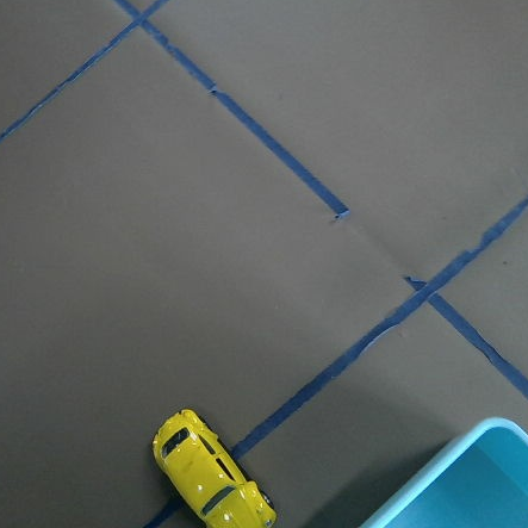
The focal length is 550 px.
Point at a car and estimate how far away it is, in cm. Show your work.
Pixel: (215, 486)
Endpoints: (184, 501), (232, 461)
Apparent size = sqrt((232 - 184)**2 + (501 - 461)**2) = 62 px
Actual size ~ 4.4 cm
Depth = focal length * actual size / apparent size = 550 * 4.4 / 62 = 39.0 cm
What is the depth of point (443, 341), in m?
0.416
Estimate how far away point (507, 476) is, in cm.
37.7
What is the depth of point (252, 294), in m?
0.464
